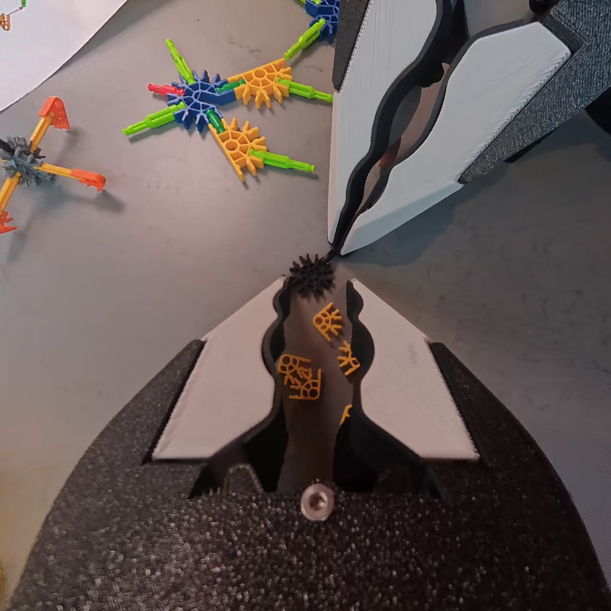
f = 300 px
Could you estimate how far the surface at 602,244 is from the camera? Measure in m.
about 0.161 m
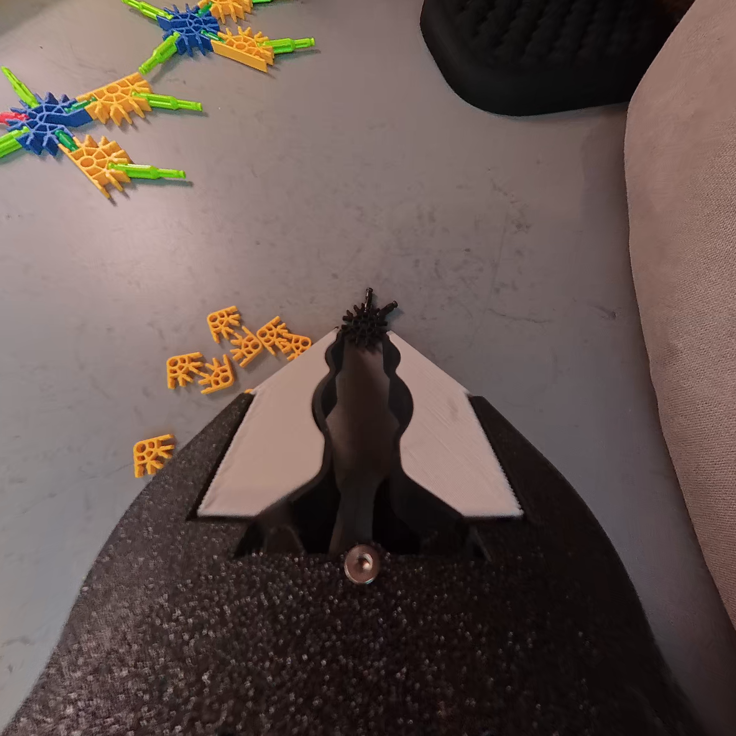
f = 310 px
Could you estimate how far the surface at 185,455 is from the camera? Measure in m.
about 0.076 m
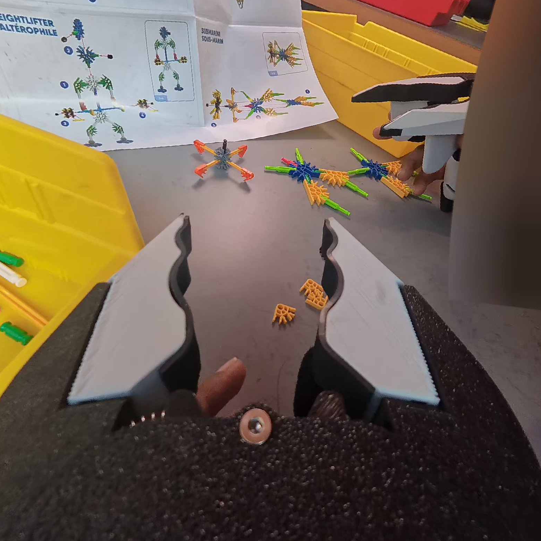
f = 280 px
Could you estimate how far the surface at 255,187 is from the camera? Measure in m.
about 0.291 m
